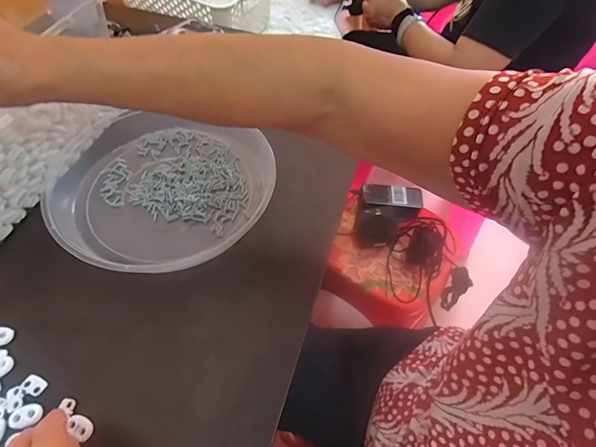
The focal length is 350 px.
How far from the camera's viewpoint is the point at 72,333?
0.32 metres

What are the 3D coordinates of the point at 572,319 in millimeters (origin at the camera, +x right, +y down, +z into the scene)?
(136, 48, 175)

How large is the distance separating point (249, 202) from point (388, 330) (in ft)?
0.88

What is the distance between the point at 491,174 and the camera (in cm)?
19.8

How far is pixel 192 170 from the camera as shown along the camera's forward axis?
0.43 metres

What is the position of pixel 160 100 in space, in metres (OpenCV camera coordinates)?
(-0.099, -0.088, 0.254)

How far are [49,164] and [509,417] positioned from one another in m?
0.48

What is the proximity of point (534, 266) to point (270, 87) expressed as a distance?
200mm

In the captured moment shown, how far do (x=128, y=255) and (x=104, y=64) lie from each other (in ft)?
0.64

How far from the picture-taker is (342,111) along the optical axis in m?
0.25

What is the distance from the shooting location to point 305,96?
0.25m

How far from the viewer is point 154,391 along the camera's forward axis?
0.29 metres

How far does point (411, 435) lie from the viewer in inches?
12.79

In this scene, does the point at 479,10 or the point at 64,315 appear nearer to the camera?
the point at 64,315

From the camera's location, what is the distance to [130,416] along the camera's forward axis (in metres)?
0.28

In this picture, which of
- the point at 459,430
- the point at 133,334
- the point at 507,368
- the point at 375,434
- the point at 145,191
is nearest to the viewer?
the point at 507,368

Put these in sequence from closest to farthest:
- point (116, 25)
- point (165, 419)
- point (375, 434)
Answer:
point (165, 419), point (375, 434), point (116, 25)

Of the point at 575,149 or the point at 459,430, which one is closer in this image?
the point at 575,149

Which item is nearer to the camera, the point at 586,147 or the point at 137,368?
the point at 586,147

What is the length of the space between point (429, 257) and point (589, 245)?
578mm

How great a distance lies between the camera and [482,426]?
23.2 centimetres

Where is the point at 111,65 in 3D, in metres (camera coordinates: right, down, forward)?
(-0.123, -0.105, 0.234)

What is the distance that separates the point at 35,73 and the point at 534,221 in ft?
1.05
